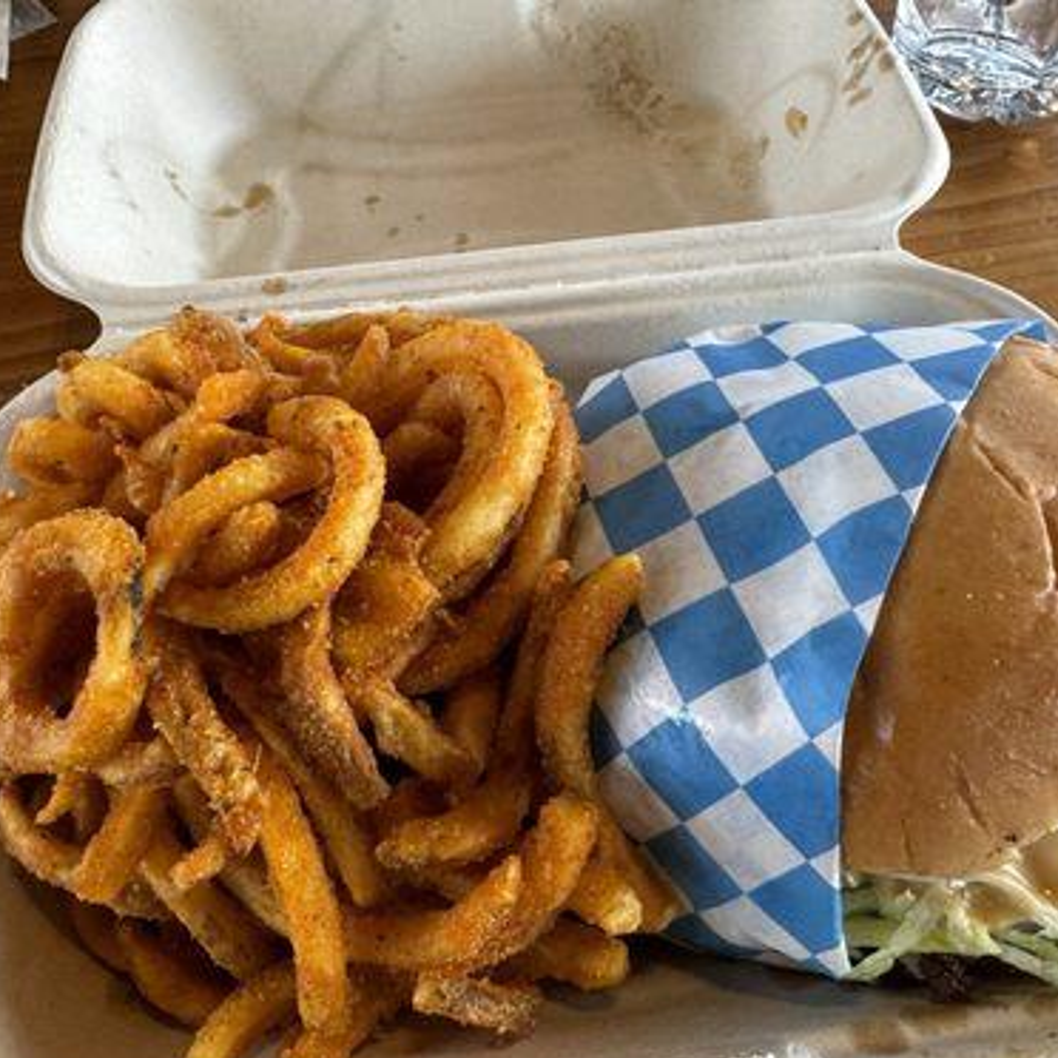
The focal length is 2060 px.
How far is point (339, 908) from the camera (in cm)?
35.7
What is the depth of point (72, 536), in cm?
34.5
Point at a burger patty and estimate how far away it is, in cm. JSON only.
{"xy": [982, 968], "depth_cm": 36.0}
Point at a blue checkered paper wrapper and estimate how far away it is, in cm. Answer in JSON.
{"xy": [757, 595], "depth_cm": 35.8}
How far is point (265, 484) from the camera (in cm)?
35.5
